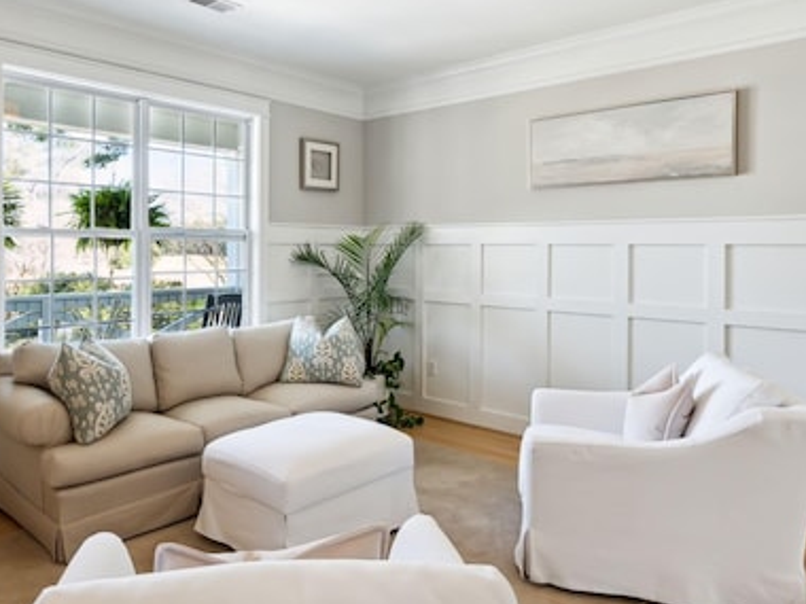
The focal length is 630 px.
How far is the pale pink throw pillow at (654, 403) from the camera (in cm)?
251.6
